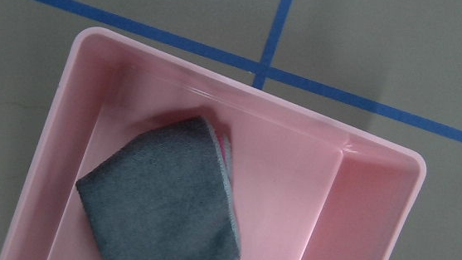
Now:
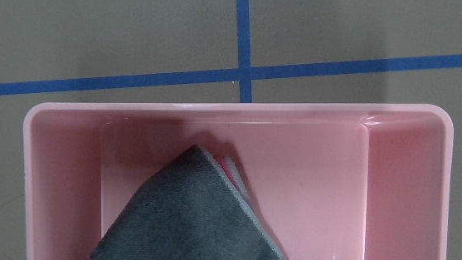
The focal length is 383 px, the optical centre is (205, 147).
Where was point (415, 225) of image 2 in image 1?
[364, 242]
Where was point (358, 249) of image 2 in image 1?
[299, 250]
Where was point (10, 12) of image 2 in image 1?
out of view
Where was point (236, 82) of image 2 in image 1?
[253, 74]
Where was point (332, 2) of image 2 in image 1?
[354, 39]
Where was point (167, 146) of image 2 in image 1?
[172, 108]
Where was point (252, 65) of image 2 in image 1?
[271, 64]
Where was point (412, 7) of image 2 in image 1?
[412, 69]
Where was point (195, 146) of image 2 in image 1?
[200, 117]
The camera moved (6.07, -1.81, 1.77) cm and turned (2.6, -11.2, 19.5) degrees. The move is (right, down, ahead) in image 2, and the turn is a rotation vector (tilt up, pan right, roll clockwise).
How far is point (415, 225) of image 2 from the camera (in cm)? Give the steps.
In image 1: (364, 242)
Lens distortion: small
Corrected for the turn = (364, 242) rotated by (-2.6, 11.2, -19.5) degrees = (492, 193)
Parallax in x = 492 − 415 = 77 px
Pixels from centre = 492 − 205 = 287 px
Depth = (focal length × move right − pixels from centre × move ahead) / parallax = (383 × 6.07 − 287 × 1.77) / 77 = (2324.81 − 507.99) / 77 = 1816.82 / 77 = 23.6 cm
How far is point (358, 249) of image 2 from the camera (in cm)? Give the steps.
In image 1: (299, 250)
Lens distortion: small
Corrected for the turn = (299, 250) rotated by (-2.6, 11.2, -19.5) degrees = (420, 223)
Parallax in x = 420 − 358 = 62 px
Pixels from centre = 420 − 205 = 215 px
Depth = (focal length × move right − pixels from centre × move ahead) / parallax = (383 × 6.07 − 215 × 1.77) / 62 = (2324.81 − 380.55) / 62 = 1944.26 / 62 = 31.4 cm
